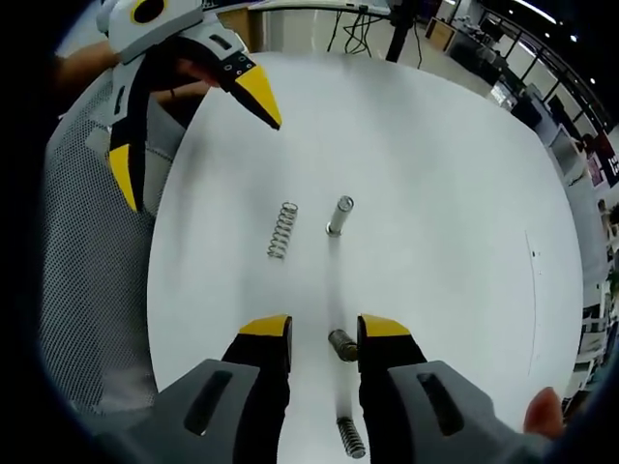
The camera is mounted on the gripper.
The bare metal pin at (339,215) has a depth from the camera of 5.9 inches.
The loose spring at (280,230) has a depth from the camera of 7.5 inches.
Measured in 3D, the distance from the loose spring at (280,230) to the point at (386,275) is 4.3 inches.
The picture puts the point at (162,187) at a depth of 8.7 inches.
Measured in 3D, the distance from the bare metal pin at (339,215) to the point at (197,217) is 5.8 inches.
